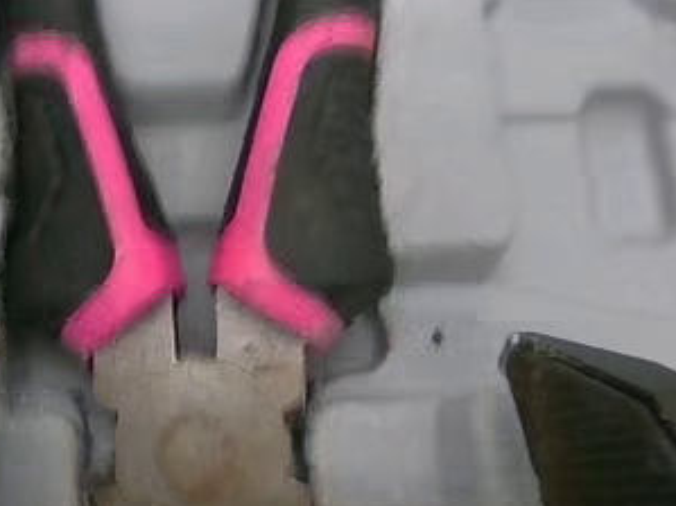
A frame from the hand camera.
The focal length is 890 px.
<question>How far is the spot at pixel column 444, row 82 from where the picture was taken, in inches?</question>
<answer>Around 5.1 in.</answer>
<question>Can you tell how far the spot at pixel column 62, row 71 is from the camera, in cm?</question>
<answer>Around 11.2 cm.</answer>
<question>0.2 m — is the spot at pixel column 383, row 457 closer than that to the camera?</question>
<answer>yes</answer>
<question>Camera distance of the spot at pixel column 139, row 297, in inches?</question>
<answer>Roughly 4.2 in from the viewpoint.</answer>
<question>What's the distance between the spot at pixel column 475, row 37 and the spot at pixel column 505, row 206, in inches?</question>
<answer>Just about 1.0 in.</answer>
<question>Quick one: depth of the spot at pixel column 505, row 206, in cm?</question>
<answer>The spot at pixel column 505, row 206 sits about 12.5 cm away.</answer>
